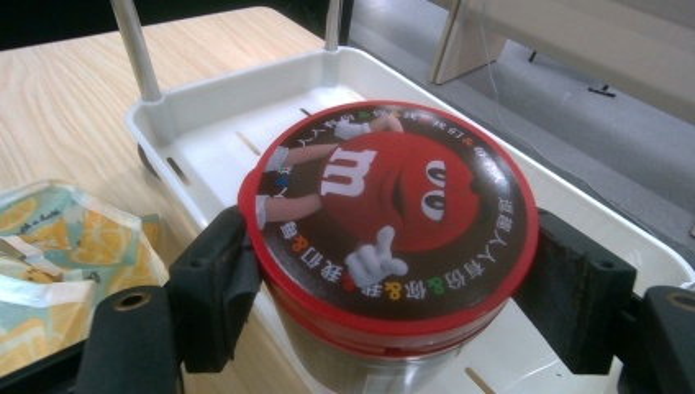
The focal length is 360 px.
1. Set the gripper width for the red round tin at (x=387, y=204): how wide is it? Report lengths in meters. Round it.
0.06 meters
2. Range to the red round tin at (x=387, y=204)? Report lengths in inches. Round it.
3 inches
